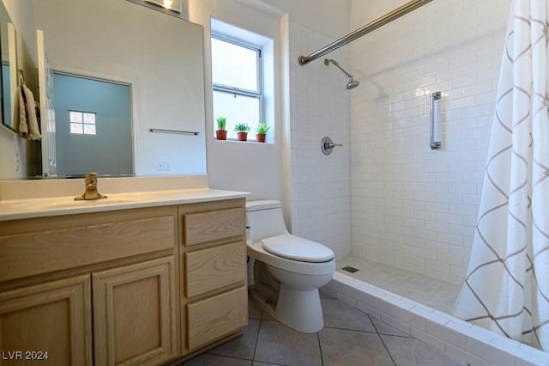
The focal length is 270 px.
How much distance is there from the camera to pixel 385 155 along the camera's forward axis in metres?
2.52

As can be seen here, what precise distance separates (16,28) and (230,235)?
4.51 feet

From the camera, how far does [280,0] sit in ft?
7.14

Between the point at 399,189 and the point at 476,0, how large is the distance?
1.48 meters

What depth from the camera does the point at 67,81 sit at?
145 centimetres

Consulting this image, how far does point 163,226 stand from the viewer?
3.87 feet

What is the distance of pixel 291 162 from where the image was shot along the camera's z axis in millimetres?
2291

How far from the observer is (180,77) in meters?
1.81

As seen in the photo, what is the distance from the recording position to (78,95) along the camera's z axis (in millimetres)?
1476

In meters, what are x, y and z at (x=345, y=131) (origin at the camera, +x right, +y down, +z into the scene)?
(0.71, -0.52, 2.73)

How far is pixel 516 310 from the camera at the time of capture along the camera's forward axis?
132 centimetres

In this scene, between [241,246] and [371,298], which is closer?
[241,246]

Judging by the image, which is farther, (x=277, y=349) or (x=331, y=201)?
(x=331, y=201)

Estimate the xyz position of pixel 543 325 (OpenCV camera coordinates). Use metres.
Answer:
(1.26, 0.66, 1.27)

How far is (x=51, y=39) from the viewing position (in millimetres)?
1413

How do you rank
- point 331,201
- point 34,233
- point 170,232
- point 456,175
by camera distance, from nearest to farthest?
point 34,233
point 170,232
point 456,175
point 331,201

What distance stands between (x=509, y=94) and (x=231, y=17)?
1.82 meters

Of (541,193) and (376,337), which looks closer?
(541,193)

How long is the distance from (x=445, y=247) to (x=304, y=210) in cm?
116

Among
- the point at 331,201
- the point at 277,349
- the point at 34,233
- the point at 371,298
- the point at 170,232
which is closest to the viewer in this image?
the point at 34,233

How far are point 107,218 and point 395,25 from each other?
2.67m

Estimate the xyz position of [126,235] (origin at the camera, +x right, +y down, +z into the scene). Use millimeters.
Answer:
(-591, 211, 1082)

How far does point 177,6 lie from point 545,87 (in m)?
2.09
